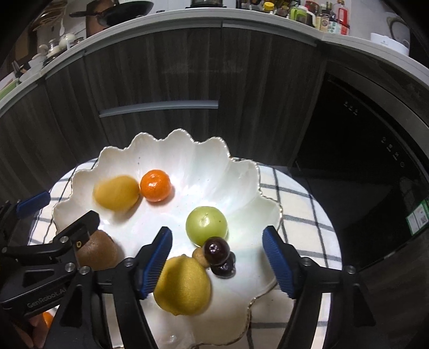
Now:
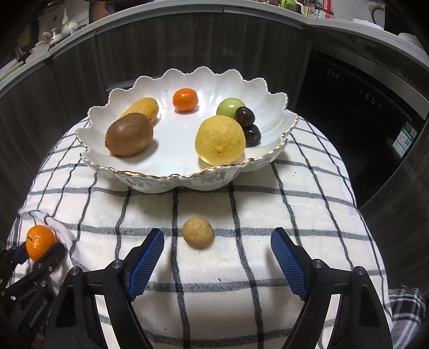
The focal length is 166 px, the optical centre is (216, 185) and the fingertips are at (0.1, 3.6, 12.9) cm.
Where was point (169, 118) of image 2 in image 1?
[140, 212]
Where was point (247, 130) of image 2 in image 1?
[217, 267]
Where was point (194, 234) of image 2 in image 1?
out of view
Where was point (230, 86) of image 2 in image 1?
[212, 162]
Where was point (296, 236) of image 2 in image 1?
out of view
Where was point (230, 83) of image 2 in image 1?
[212, 156]
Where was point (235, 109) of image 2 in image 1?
[205, 236]
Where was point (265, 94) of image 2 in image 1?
[254, 193]
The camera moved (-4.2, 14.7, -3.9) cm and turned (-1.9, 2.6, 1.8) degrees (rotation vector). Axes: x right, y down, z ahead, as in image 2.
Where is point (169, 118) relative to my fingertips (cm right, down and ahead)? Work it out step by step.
Match in image 1: (140, 212)
Lens distortion: too large to triangulate
Depth ~ 26.0 cm
Right of the camera ~ -8.2 cm
Down from the camera ~ -11.5 cm
Offset = (right, down, depth) - fingertips = (-8.2, -11.5, 26.0) - (0.1, 3.6, 12.9) = (-8.3, -15.1, 13.1) cm
Between the fingers? no
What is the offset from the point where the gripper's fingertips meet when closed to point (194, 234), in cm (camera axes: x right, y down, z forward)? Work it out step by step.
Match in image 1: out of view, so can't triangulate
Depth ~ 13.1 cm
Right of the camera ~ -1.8 cm
Down from the camera ~ 4.1 cm
Offset = (right, down, depth) - fingertips = (-1.8, 4.1, 13.1) - (0.1, 3.6, 12.9) = (-1.9, 0.5, 0.2) cm
Between the fingers? yes
